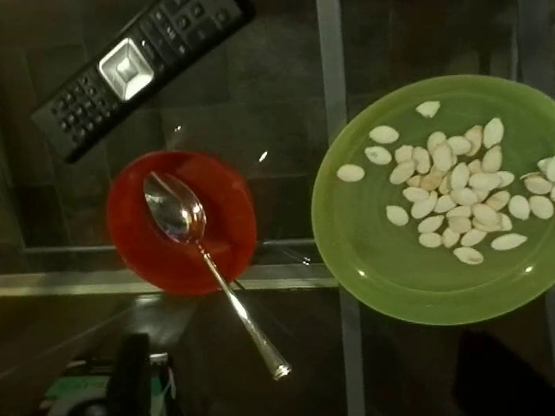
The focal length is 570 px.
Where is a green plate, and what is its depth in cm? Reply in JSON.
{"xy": [366, 269], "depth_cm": 46.2}
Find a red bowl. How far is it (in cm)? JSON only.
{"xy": [128, 241], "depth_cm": 49.0}
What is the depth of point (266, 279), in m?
1.291
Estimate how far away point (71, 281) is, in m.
1.488
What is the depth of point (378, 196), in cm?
43.1
